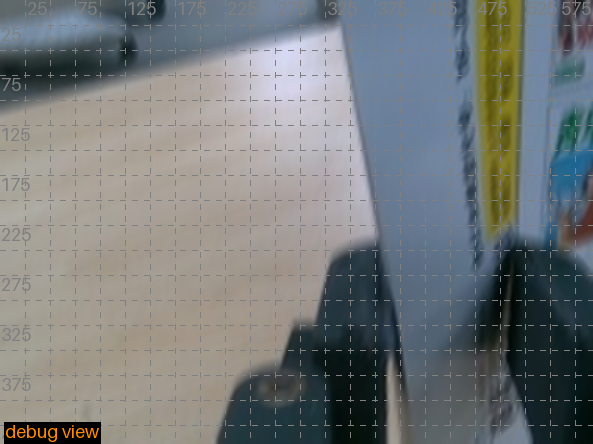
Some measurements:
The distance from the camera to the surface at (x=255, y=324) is 24.5 centimetres.
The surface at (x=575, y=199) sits 9.6 centimetres from the camera.
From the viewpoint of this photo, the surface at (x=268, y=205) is 30.5 centimetres away.
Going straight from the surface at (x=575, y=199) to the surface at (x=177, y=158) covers 27.7 centimetres.
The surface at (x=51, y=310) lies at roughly 26.4 centimetres from the camera.
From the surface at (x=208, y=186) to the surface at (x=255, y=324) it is 10.4 centimetres.
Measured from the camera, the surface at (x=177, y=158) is 34.8 centimetres away.
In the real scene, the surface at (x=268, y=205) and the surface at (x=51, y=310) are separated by 10.7 centimetres, point to point.
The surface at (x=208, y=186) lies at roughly 32.4 centimetres from the camera.
